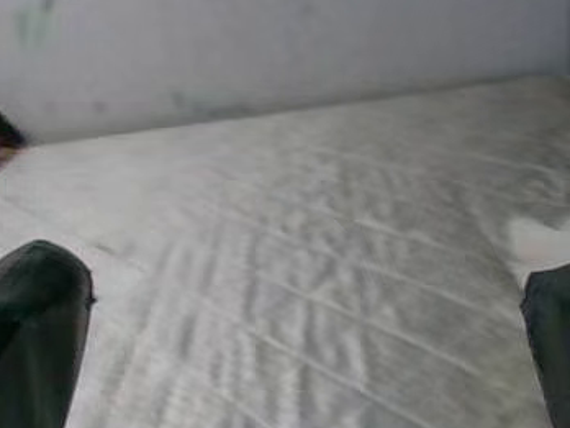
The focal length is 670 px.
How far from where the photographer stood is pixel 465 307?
0.784 metres

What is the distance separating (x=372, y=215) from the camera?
1.012 m

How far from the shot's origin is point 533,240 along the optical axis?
2.462 ft

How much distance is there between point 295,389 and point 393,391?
4.00 inches

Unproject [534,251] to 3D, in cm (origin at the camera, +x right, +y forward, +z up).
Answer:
(27.2, 73.9, -4.2)

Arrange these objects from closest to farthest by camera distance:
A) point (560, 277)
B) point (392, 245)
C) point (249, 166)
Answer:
1. point (560, 277)
2. point (392, 245)
3. point (249, 166)

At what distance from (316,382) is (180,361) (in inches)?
6.54

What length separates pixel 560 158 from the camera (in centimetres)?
108.9

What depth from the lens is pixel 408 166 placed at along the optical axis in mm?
1149

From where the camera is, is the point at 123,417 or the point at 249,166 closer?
the point at 123,417

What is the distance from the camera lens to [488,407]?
0.640m

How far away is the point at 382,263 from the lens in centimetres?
89.2

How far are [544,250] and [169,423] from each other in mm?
437

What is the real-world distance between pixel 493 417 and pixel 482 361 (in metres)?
0.081

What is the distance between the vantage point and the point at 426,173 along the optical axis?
1119mm

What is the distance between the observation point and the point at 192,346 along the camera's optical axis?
0.785m

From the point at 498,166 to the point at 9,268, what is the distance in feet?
3.558

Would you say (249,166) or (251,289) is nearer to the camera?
(251,289)

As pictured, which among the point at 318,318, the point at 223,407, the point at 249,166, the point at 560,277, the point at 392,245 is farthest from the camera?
the point at 249,166

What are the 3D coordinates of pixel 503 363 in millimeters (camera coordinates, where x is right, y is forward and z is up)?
(227, 694, -155)

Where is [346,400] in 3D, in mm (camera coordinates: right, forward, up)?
(62, 672, -190)

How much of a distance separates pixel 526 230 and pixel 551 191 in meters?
0.268
